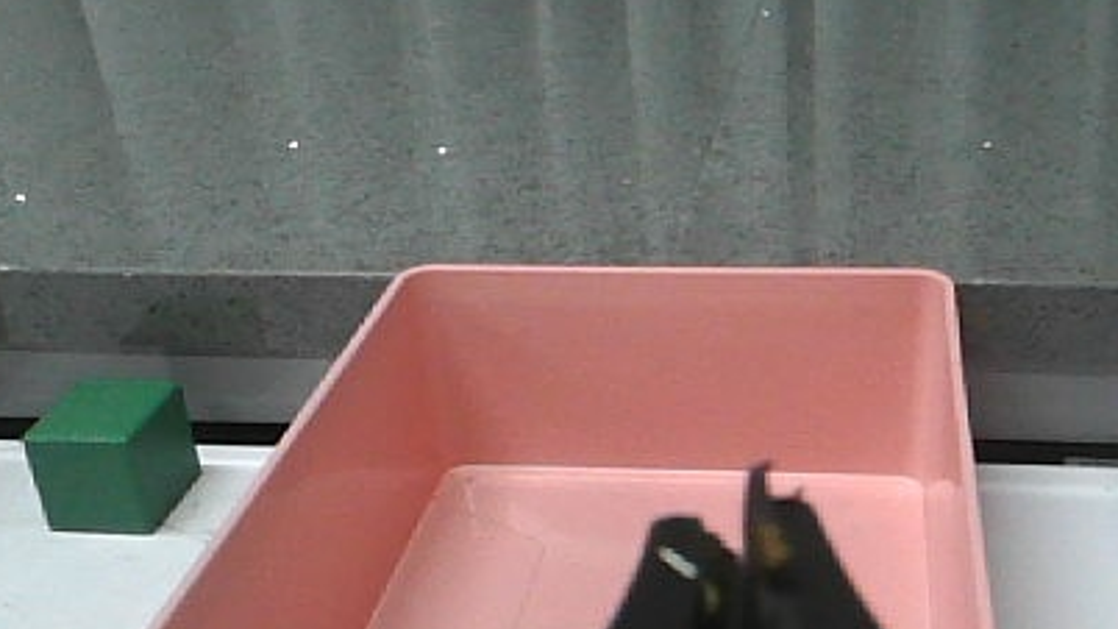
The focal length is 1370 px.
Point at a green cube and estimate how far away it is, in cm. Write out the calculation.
Position in the image: (112, 455)
Edge pixels: (112, 379), (112, 530)
Size in pixels = 530 - 379 = 151 px
Actual size ≈ 6.6 cm
Depth = focal length × actual size / size in pixels = 1370 × 6.6 / 151 = 59.9 cm
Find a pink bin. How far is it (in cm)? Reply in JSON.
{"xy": [415, 580], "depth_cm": 56.0}
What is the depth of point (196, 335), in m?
0.639
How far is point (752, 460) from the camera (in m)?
0.618
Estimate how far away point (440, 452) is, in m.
0.620
